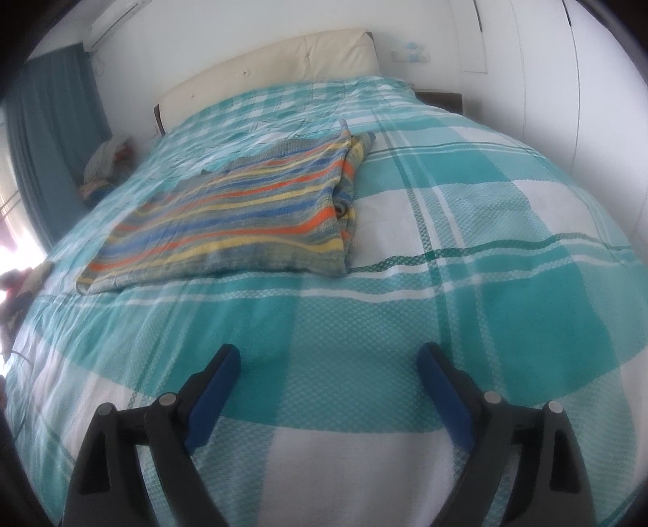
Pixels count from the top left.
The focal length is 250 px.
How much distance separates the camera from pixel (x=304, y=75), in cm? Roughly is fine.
Approx. 114 cm.
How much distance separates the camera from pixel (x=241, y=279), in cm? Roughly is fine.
Approx. 15 cm.
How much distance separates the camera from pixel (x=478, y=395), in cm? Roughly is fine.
Approx. 6 cm.
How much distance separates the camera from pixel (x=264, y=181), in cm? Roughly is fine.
Approx. 26 cm.
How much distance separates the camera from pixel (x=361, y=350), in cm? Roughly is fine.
Approx. 10 cm.
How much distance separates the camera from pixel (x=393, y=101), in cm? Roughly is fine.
Approx. 64 cm.
